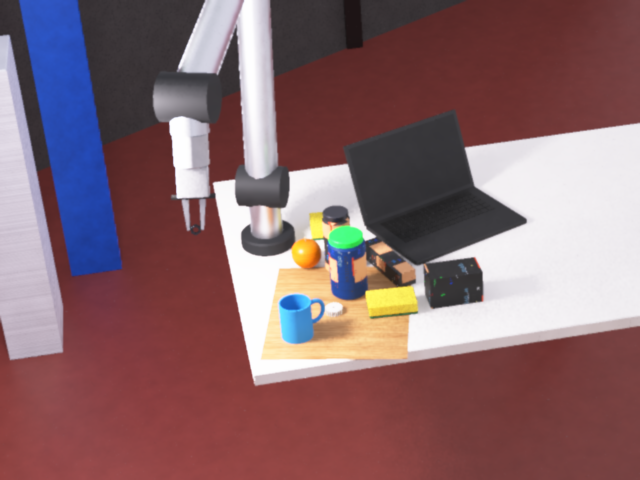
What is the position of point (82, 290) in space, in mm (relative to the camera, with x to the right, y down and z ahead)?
(-811, 172, 4738)

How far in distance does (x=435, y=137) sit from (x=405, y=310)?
58.7cm

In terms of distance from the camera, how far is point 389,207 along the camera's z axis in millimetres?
3379

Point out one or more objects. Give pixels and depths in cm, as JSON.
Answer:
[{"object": "laptop", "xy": [424, 191], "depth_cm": 342.2}, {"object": "sponge", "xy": [391, 302], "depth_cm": 301.7}]

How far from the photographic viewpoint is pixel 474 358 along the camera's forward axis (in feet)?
13.88

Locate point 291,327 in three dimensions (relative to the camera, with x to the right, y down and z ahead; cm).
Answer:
(-6.0, 18.5, 293.9)

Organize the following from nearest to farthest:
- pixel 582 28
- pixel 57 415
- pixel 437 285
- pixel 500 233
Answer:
pixel 437 285, pixel 500 233, pixel 57 415, pixel 582 28

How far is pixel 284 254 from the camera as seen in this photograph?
328.7 centimetres

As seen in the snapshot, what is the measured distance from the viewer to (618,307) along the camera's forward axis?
2993 millimetres

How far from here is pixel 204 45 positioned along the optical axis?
276.1 centimetres

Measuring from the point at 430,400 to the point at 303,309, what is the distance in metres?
1.24

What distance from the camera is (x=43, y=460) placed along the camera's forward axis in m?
3.96

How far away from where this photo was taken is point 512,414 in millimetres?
3982

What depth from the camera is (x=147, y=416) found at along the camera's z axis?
161.37 inches

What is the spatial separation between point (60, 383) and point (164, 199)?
1173mm

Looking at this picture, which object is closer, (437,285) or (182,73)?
(182,73)

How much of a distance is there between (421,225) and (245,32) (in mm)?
640

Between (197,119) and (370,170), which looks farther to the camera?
(370,170)
